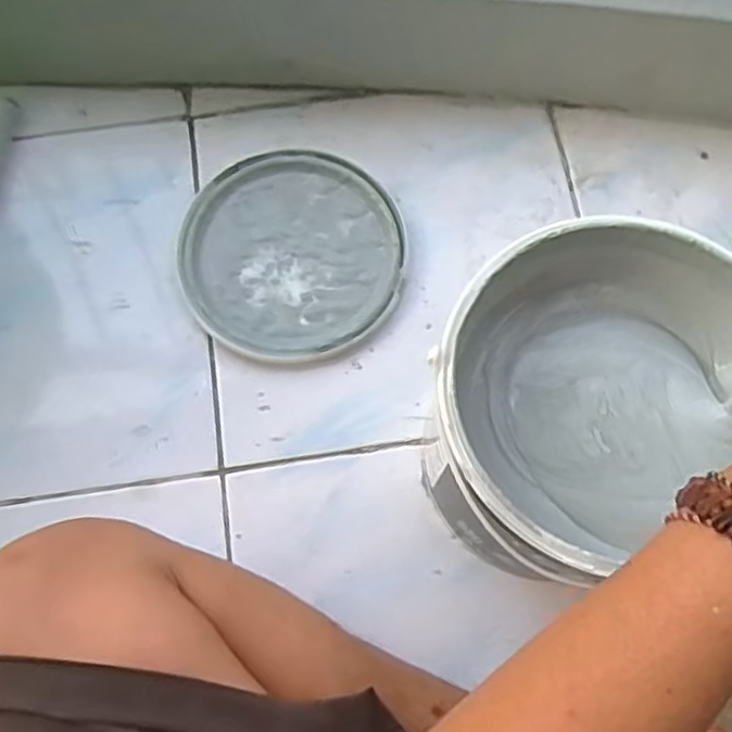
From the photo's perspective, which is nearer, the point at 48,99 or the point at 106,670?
the point at 106,670

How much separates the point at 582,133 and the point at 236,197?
29.2cm

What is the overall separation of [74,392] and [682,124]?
52.9 centimetres

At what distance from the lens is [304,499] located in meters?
0.493

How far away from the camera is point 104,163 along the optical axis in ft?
1.938

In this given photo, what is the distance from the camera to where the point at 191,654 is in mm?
349

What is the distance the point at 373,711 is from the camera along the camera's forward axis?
360 millimetres

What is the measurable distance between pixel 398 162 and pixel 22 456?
1.183ft

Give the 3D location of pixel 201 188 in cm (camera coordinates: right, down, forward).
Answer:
(-13.4, -14.5, 58.3)

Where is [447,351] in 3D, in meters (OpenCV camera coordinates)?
(0.040, -0.007, 0.348)

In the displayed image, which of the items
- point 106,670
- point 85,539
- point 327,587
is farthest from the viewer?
point 327,587

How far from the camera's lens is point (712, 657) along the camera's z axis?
0.207 metres

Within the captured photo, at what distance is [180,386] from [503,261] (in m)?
0.273

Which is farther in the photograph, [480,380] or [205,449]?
[205,449]

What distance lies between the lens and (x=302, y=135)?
1.927 feet

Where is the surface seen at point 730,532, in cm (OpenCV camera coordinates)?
(10.9, 5.0, 21.4)

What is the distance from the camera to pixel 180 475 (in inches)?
20.02

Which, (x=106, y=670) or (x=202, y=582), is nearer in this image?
(x=106, y=670)

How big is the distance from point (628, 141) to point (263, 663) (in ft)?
1.601

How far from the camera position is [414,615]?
478mm

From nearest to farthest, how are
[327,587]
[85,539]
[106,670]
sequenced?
1. [106,670]
2. [85,539]
3. [327,587]

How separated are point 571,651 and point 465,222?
0.402m

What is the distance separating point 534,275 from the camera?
1.288ft
